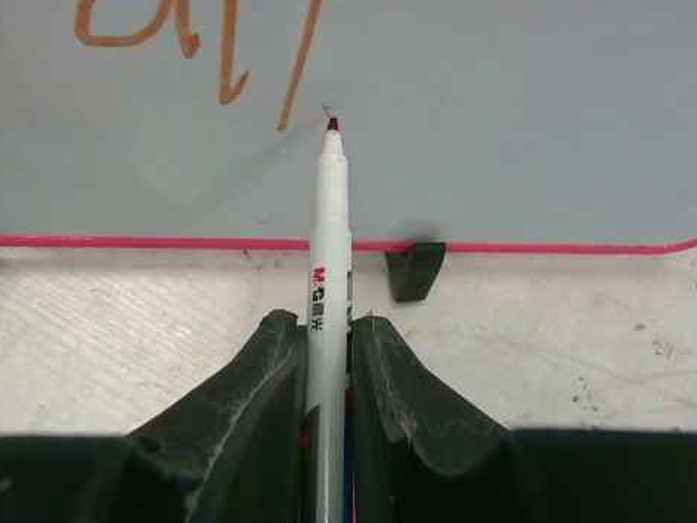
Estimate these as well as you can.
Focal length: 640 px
is the spot at pixel <279, 84> further away than 40 cm from cam
Answer yes or no.
No.
is the marker at <328, 212> further away than 6.5 cm from cam
Answer yes or no.
Yes.
is the spot at pixel <313, 423> further away than 21 cm from cam
Answer yes or no.
No.
is the spot at pixel <555, 355> further away than 20 cm from cam
Answer yes or no.
Yes.
